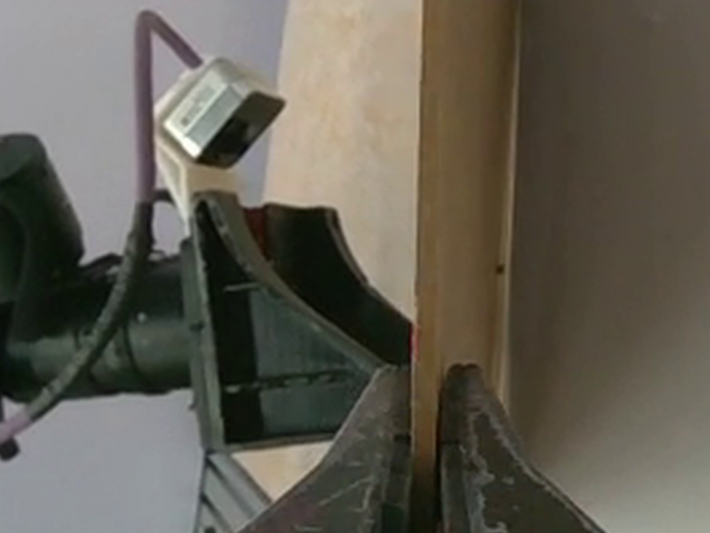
Figure out whether point (98, 496) or point (181, 281) is nearer the camera. Return JSON.

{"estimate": "point (181, 281)"}

Compute the depth of point (662, 224) in camera coordinates. [centimetres] Return JSON.

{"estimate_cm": 42.1}

Depth of point (100, 380) from the viewer? [centimetres] Return JSON.

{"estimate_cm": 51.3}

Please report the distance between the lens and point (627, 512). [centimetres] Return JSON.

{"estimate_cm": 43.0}

Depth estimate for point (372, 475), please. [centimetres] Return JSON.

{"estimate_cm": 10.5}

